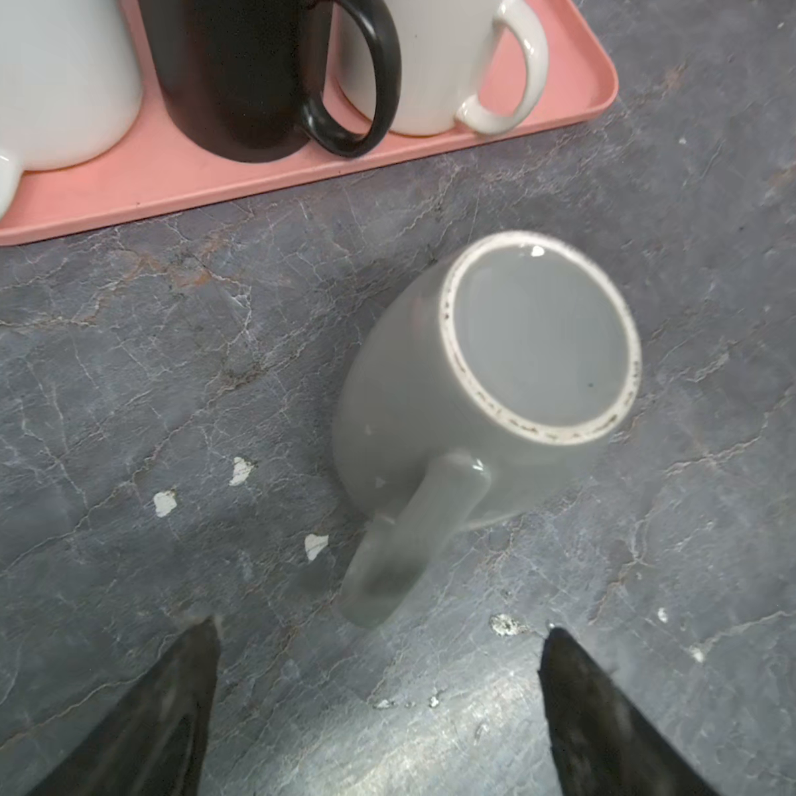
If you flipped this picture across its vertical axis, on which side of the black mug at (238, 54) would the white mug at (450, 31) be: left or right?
left
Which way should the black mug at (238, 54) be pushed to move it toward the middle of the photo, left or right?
right
